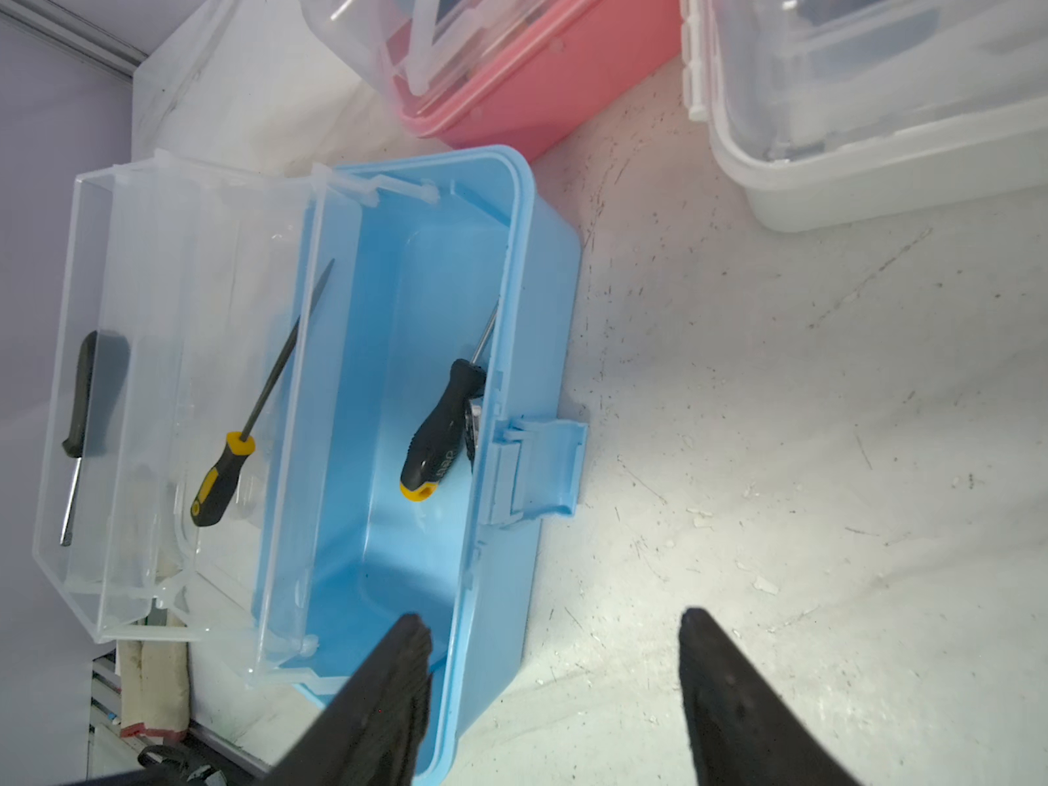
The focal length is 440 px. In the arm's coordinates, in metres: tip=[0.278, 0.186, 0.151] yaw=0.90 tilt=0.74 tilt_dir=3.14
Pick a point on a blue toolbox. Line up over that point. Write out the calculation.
Blue toolbox: at (418, 285)
Going straight down, the gripper lands at: (690, 524)
Gap right in the image ≈ -0.181 m
Gap up in the image ≈ 0.135 m
Image right, in the arm's axes = (cos(yaw), sin(yaw)) = (cos(0.90), sin(0.90)) = (0.622, 0.783)
Image up, in the arm's axes = (-sin(yaw), cos(yaw)) = (-0.783, 0.622)
Move = gap right × image right + gap up × image up = -0.181 × (0.622, 0.783) + 0.135 × (-0.783, 0.622) = (-0.218, -0.058) m
Goal = tip + move = (0.278, 0.186) + (-0.218, -0.058) = (0.060, 0.128) m
Distance to move = √((-0.218)² + (-0.058)²) = 0.226 m
Lined up already (within 0.02 m)? 0.226 ≥ 0.02, so no
